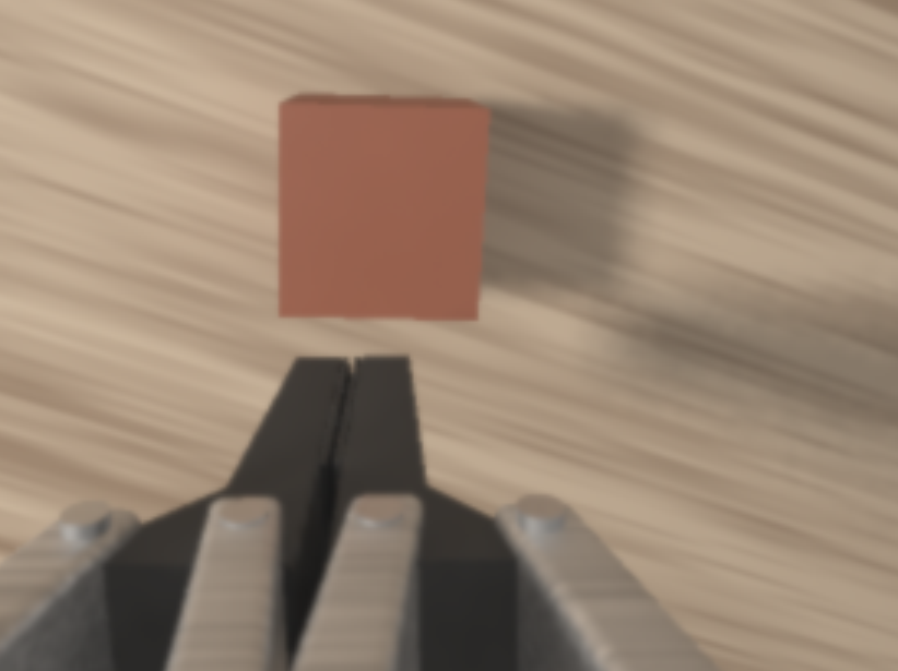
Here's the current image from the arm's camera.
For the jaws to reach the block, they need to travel 0.4cm right, 2.9cm up and 2.6cm forward.
